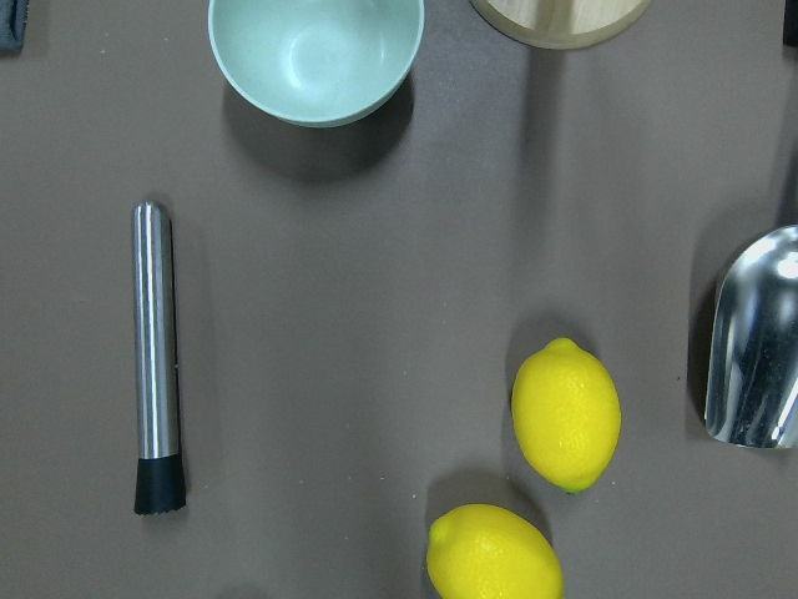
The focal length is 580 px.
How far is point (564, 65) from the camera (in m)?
0.41
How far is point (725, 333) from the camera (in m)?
0.37
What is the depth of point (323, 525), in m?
0.39
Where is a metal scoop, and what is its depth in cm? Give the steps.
Pixel: (752, 387)
Endpoints: (751, 245), (751, 446)
Apparent size = 446 − 245 = 201 px
Physical size ≈ 13.1 cm
Distance from the camera = focal length × physical size / apparent size = 580 × 13.1 / 201 = 37.8 cm
